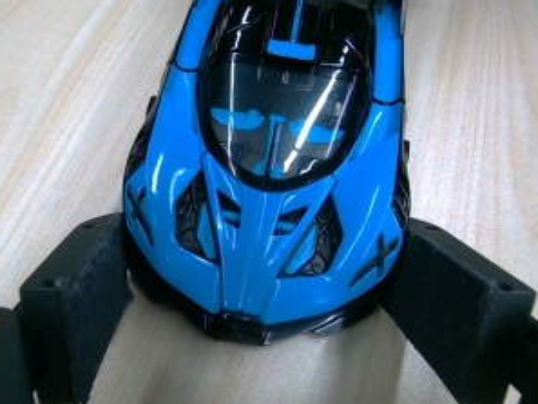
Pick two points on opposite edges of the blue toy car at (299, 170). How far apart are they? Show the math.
Real size ~ 6.0 cm
Edges: (125, 170), (404, 170)
Size in the image = 404 - 125 = 279 px
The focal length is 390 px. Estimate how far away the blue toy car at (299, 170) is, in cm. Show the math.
Distance from the camera = focal length * real size / size in the image = 390 * 6.0 / 279 = 8.4 cm
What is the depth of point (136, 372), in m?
0.098
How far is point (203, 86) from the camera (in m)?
0.088
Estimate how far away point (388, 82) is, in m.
0.089
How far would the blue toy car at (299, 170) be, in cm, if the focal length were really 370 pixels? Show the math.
Distance from the camera = focal length * real size / size in the image = 370 * 6.0 / 279 = 8.0 cm
